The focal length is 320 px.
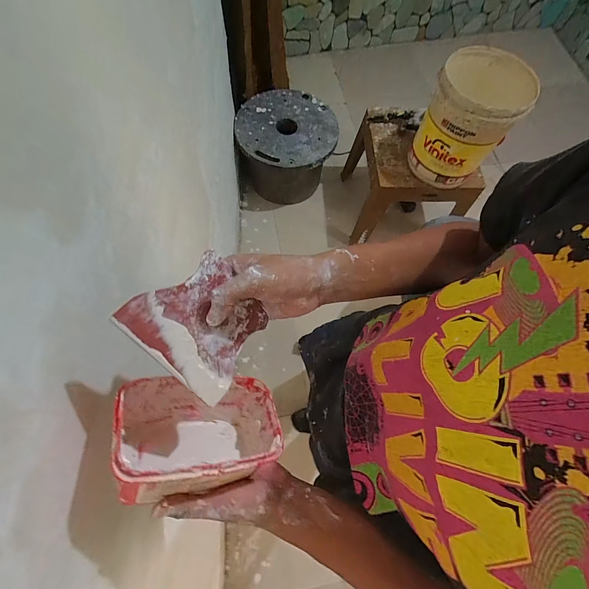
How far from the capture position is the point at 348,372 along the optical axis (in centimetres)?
37.3

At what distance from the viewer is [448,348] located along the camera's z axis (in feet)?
0.786

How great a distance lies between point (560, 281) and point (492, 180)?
217.7 centimetres

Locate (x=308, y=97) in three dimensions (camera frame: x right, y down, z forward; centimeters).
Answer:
(6.6, -91.2, 149.1)

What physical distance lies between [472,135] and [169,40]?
0.951 metres

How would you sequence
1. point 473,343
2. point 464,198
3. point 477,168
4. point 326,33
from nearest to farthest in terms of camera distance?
point 473,343 < point 477,168 < point 464,198 < point 326,33

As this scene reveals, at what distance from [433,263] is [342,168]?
5.534 ft

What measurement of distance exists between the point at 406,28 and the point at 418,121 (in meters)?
1.285

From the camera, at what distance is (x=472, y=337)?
223mm

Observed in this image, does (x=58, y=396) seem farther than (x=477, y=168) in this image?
No

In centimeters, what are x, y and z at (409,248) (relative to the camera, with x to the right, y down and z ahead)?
(13.4, -5.3, 37.4)

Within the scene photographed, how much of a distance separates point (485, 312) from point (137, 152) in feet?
1.584

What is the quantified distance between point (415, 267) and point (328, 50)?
92.12 inches

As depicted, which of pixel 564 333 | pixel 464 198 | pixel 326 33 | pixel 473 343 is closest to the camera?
pixel 564 333

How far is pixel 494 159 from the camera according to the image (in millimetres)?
1961

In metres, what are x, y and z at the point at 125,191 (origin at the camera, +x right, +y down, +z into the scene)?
(-0.223, -0.136, 0.425)

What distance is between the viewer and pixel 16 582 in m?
0.239

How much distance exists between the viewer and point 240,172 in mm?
1575

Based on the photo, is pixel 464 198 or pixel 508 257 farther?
pixel 464 198

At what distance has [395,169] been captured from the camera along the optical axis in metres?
1.363

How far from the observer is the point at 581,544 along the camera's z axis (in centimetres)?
15.4

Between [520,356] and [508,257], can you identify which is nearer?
[520,356]

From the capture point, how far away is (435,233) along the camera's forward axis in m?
0.388
